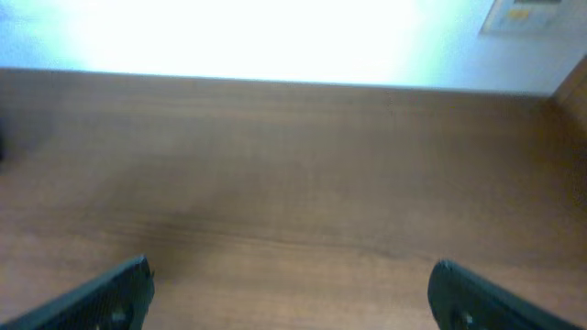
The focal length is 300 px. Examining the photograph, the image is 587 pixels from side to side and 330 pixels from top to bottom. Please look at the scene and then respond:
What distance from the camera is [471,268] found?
0.403 m

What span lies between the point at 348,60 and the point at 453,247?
425mm

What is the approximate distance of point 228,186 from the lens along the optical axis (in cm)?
49.1

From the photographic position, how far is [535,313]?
0.060m

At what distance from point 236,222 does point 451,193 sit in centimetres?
35.0

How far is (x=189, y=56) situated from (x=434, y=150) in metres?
0.553

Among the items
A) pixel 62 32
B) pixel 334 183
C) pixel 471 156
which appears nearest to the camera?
pixel 334 183

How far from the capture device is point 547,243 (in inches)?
16.86

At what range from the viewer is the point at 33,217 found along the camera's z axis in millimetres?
448

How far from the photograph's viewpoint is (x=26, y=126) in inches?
23.01

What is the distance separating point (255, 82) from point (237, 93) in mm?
55

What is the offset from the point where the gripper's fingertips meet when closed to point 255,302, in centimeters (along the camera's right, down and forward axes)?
(-4.4, 13.9, 27.6)

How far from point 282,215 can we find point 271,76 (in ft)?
1.206

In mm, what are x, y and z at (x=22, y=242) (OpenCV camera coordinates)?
(-384, 113, 422)

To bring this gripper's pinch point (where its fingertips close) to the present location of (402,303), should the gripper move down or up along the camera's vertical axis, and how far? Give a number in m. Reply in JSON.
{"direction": "down", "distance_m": 0.141}

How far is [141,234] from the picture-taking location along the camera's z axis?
1.418 feet

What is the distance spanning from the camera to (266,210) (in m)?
0.462

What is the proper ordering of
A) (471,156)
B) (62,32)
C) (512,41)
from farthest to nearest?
(62,32) > (512,41) > (471,156)

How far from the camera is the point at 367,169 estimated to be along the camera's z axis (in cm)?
51.9

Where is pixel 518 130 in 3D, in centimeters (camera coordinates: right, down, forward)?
(45.6, -6.6, 58.9)

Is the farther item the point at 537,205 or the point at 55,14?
the point at 55,14

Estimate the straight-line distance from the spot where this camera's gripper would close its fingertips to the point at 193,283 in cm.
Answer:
34.0

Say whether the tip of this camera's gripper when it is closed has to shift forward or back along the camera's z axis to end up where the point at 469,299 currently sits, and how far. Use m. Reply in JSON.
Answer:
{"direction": "back", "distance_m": 0.020}

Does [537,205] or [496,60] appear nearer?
[537,205]

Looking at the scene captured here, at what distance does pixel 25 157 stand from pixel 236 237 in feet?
1.407

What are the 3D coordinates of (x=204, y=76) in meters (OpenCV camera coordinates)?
(-0.205, -0.207, 0.702)

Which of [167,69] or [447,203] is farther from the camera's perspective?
[167,69]
